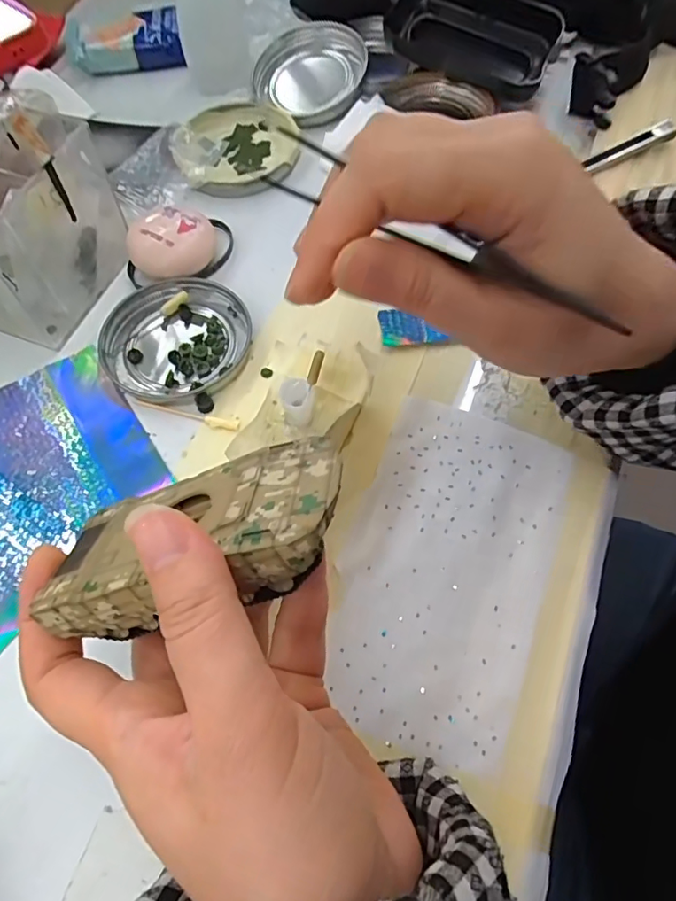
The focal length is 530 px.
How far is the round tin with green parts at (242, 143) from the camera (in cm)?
34.8
